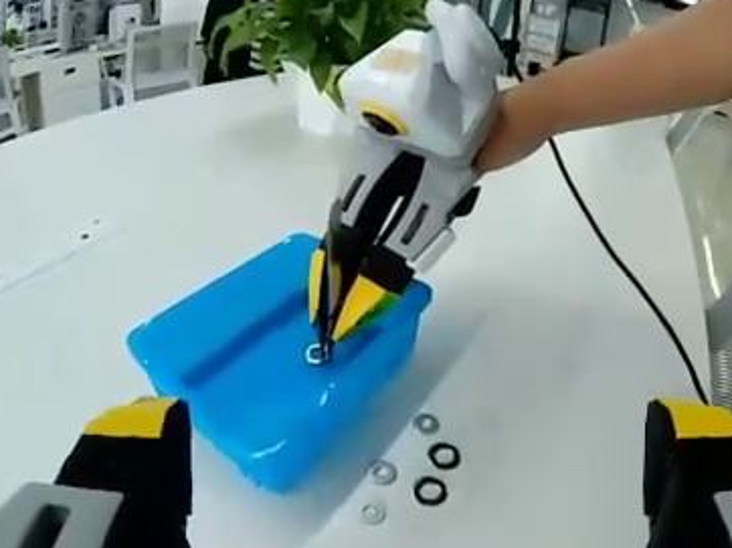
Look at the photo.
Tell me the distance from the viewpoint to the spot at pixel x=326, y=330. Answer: approx. 27.5 cm
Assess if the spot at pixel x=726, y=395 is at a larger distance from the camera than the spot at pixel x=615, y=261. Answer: no
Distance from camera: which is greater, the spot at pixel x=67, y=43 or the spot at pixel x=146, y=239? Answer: the spot at pixel x=67, y=43
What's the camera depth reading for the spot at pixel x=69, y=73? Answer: approx. 180.6 cm
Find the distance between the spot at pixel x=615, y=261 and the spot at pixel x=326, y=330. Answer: approx. 33.7 cm
